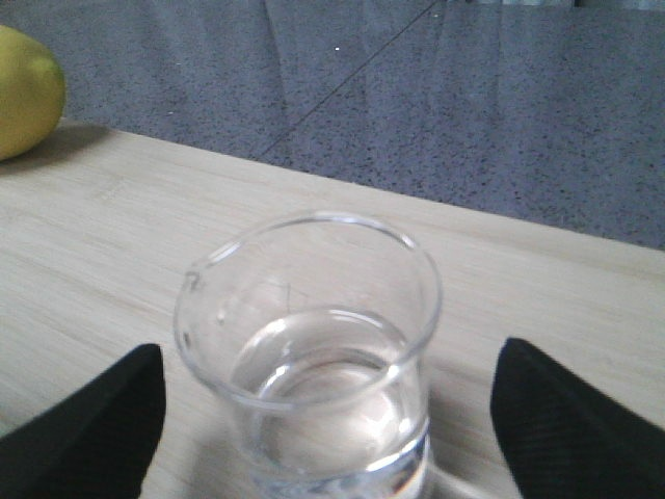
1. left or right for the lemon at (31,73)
left
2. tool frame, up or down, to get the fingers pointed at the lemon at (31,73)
up
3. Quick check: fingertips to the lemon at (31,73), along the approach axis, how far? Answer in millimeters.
164
